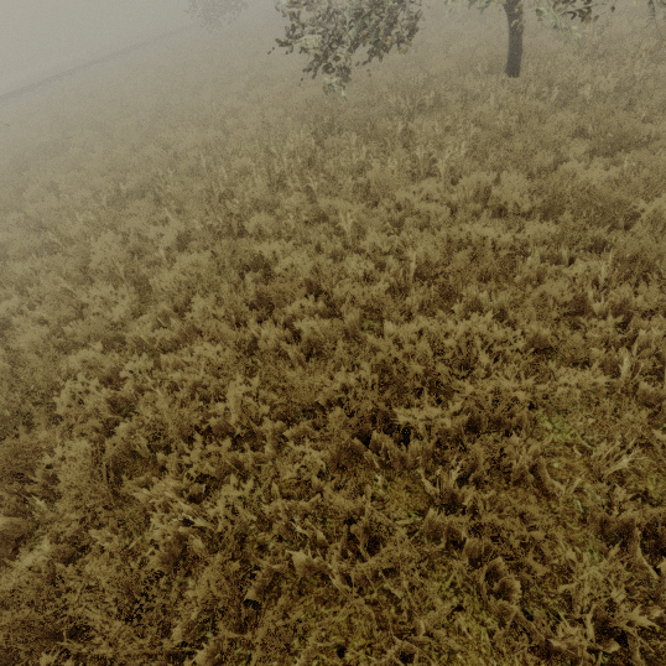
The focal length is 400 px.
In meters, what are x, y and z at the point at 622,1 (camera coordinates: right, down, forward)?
(9.41, -10.83, 13.05)

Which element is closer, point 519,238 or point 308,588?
point 308,588

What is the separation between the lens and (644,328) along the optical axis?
165 inches

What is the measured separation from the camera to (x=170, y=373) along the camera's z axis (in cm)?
494

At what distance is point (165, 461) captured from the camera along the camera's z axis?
165 inches

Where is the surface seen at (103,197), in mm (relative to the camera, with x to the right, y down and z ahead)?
(-5271, -3108, 8831)

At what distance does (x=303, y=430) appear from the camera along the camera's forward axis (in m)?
4.15

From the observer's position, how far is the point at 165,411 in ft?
13.3

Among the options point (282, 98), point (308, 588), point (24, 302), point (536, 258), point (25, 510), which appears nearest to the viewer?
point (308, 588)

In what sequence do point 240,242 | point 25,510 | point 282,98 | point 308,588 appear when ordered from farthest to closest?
point 282,98 → point 240,242 → point 25,510 → point 308,588

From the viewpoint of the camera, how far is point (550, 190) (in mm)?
5696

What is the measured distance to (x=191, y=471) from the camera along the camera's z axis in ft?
11.7

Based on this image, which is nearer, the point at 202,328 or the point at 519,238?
the point at 202,328

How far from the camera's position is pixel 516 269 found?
17.1 ft

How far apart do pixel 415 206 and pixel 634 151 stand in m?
3.99

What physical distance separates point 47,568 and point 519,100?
404 inches

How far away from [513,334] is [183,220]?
643 cm

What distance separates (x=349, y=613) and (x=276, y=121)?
1148cm

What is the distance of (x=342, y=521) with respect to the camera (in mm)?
3530

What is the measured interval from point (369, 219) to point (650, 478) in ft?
15.3

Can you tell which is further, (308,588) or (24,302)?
(24,302)

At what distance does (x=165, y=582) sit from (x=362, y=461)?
202 centimetres
